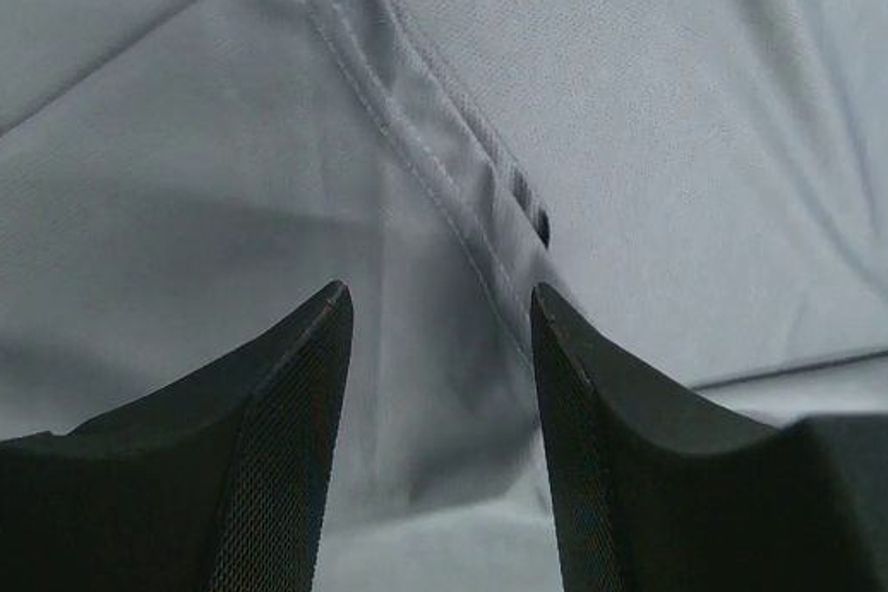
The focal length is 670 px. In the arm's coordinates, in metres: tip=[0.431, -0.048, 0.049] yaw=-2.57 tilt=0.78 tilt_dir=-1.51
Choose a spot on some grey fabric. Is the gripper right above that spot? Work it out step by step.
Grey fabric: at (722, 11)
Going straight down, the gripper lands at: (397, 267)
Gap right in the picture: about 0.107 m
Gap up in the picture: about 0.066 m
Picture right, in the arm's axes = (cos(yaw), sin(yaw)) = (cos(-2.57), sin(-2.57)) = (-0.841, -0.541)
Picture up, in the arm's axes = (-sin(yaw), cos(yaw)) = (0.541, -0.841)
Move = gap right * picture right + gap up * picture up = 0.107 * (-0.841, -0.541) + 0.066 * (0.541, -0.841) = (-0.054, -0.113) m
Goal = tip + move = (0.431, -0.048) + (-0.054, -0.113) = (0.377, -0.161) m
Length of the move = sqrt((-0.054)^2 + (-0.113)^2) = 0.125 m
Lined up (within 0.02 m)? 0.125 >= 0.02, so no
